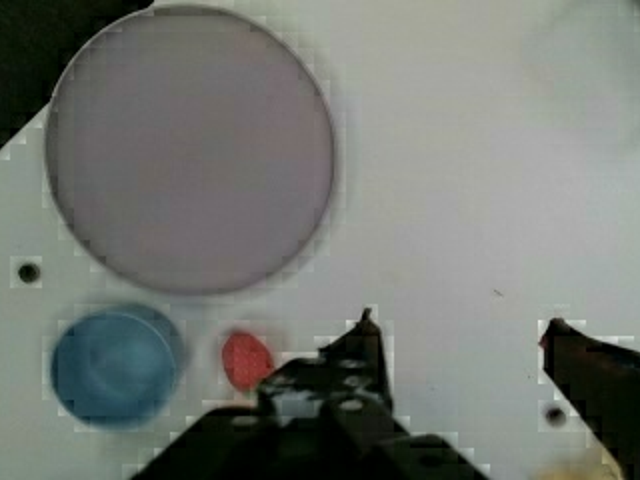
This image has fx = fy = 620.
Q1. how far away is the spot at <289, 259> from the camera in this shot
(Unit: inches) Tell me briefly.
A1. Somewhere near 21.0 in.

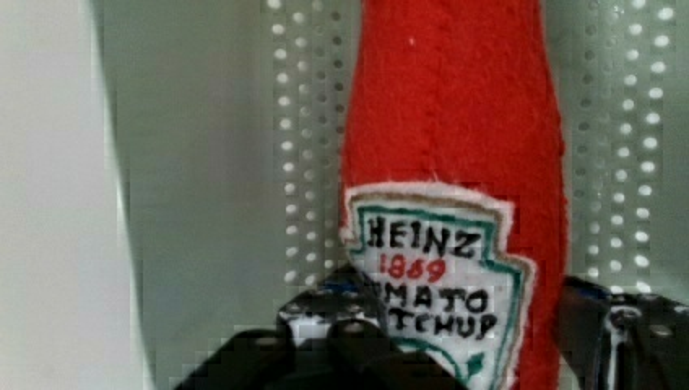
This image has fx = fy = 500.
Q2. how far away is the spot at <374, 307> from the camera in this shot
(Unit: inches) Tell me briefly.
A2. Somewhere near 4.8 in.

